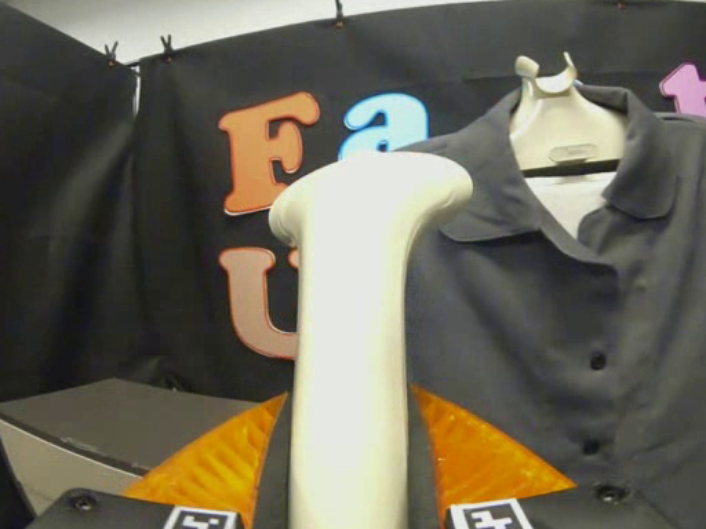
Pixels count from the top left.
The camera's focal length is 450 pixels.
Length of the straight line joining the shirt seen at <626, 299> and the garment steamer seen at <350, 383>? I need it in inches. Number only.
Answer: 12.4
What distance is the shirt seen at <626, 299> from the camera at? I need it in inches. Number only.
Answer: 13.1
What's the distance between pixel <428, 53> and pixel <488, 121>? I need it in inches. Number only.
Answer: 31.2
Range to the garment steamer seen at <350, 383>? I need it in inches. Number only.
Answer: 4.7
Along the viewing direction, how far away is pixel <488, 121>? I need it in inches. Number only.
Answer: 15.5
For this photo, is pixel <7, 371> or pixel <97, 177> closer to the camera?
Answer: pixel <7, 371>
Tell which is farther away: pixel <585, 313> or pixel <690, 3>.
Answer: pixel <690, 3>
